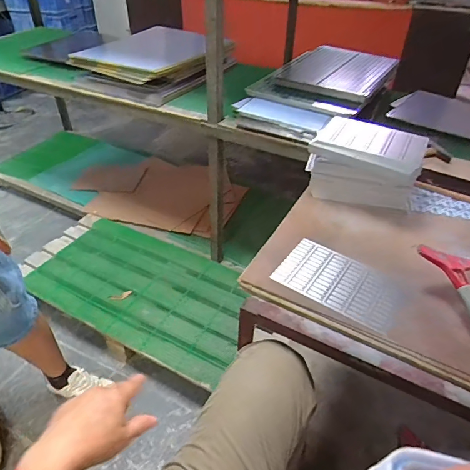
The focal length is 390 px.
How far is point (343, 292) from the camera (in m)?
0.622
